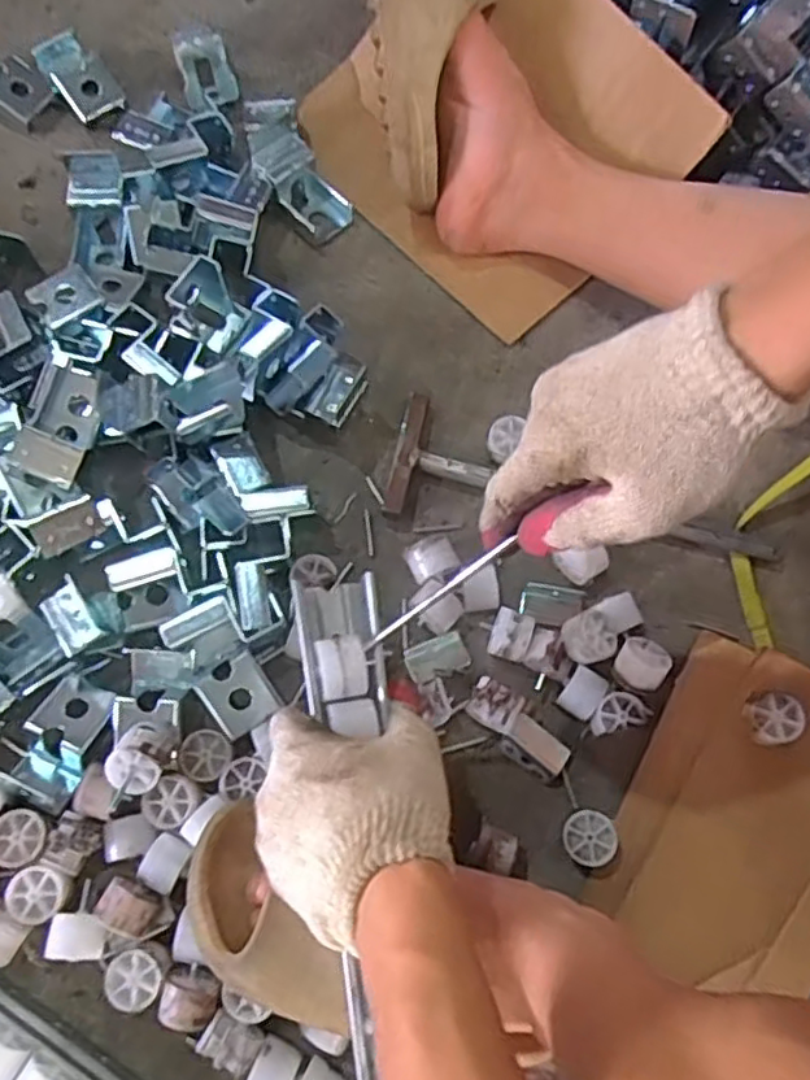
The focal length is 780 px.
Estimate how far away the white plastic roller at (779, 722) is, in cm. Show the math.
Endpoints: (745, 713), (806, 714)
True size ≈ 4.2 cm
Apparent size = √((806 − 745)² + (714 − 713)²) = 61 px
Depth = focal length × true size ÷ apparent size = 780 × 4.2 ÷ 61 = 53.7 cm
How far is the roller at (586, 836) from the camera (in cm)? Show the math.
Endpoints: (590, 808), (590, 870)
True size ≈ 4.2 cm
Apparent size = 870 − 808 = 62 px
Depth = focal length × true size ÷ apparent size = 780 × 4.2 ÷ 62 = 52.8 cm
